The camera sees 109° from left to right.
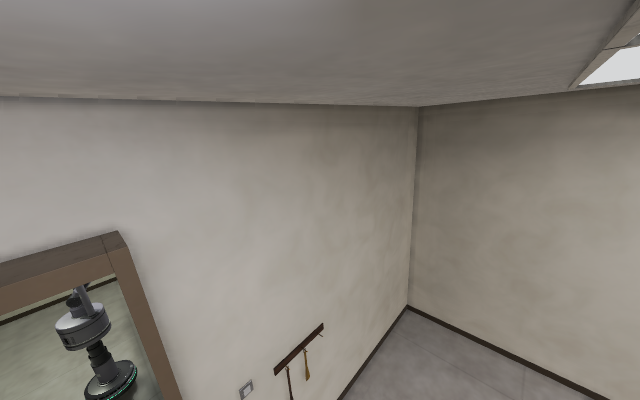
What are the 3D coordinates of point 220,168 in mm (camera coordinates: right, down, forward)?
(-471, -149, 1096)

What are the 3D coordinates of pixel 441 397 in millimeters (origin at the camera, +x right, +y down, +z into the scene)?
(1241, 2017, 2364)

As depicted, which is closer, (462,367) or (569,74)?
(569,74)

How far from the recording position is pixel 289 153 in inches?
54.50

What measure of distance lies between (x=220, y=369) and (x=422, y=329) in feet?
9.227

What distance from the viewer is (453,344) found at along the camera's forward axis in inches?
114.37

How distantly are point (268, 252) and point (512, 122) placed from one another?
244.4cm

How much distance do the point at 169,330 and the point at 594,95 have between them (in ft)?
10.500

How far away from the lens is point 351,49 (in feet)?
1.428

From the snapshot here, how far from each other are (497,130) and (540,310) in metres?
1.892

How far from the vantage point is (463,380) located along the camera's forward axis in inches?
98.52

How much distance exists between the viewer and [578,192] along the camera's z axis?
77.61 inches

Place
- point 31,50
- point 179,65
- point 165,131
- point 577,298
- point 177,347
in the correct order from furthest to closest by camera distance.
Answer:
point 577,298 > point 177,347 > point 165,131 > point 179,65 > point 31,50

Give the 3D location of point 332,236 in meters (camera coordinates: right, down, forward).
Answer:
(0.099, 0.289, 1.835)

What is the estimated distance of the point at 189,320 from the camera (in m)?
1.106

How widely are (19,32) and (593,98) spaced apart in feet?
9.685

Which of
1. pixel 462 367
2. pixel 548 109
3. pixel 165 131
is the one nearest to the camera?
pixel 165 131

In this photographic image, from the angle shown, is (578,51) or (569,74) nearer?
(578,51)

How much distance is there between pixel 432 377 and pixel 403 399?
43.5cm

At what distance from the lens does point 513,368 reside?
2.586 m

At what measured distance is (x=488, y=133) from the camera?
2279 millimetres

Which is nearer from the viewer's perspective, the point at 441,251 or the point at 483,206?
the point at 483,206

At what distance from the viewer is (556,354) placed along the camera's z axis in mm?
2383
